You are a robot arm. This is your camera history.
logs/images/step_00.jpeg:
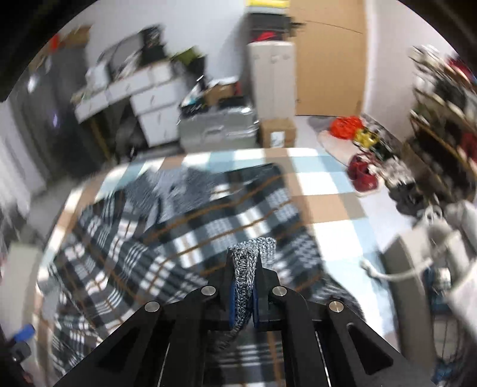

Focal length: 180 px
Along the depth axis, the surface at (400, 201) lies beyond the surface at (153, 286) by 54.9 centimetres.
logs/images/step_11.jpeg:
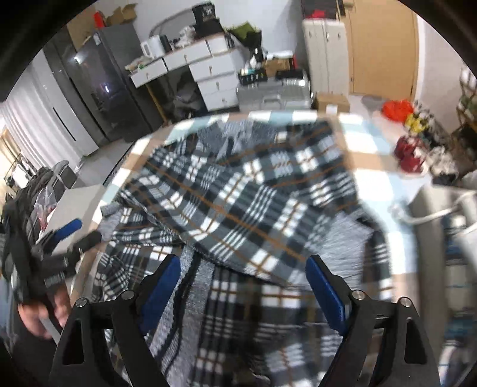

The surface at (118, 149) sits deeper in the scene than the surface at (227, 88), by 55.3 centimetres.
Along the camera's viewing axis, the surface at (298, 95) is 86.6 centimetres out.
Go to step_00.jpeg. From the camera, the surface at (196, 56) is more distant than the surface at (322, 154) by 51.6 centimetres.
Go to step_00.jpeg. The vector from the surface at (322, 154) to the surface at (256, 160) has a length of 14.2 centimetres.
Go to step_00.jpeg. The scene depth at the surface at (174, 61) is 88.3 centimetres.
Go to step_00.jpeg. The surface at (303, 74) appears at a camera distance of 120.2 centimetres.
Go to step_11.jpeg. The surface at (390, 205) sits 20.4 centimetres from the camera.
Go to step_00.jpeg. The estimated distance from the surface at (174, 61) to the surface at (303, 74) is 102.5 centimetres.
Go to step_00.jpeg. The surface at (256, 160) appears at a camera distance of 34.8 centimetres.
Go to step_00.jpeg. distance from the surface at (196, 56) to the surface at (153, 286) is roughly 128.1 centimetres
